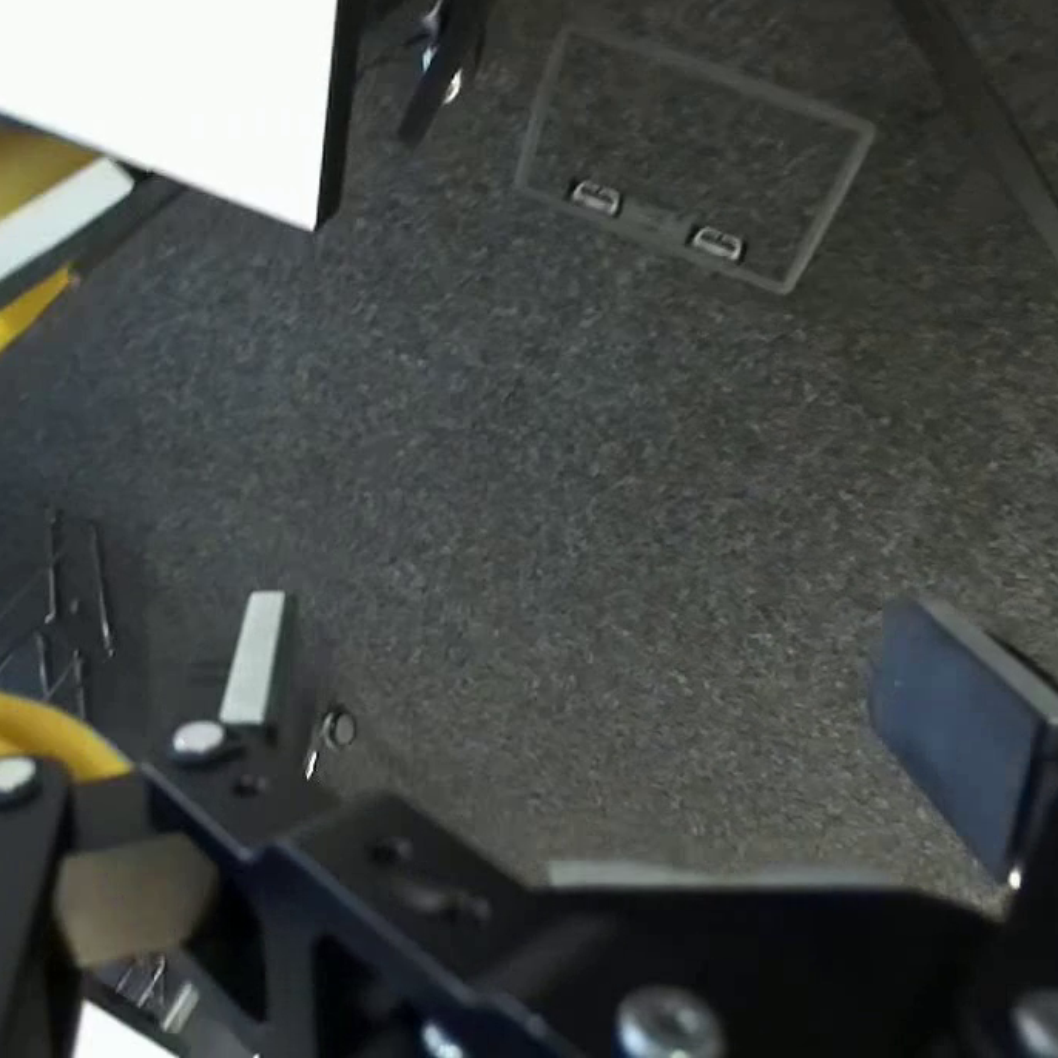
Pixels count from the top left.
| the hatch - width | 8.2in. |
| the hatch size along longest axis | 13.9in. |
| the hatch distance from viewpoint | 45.5in. |
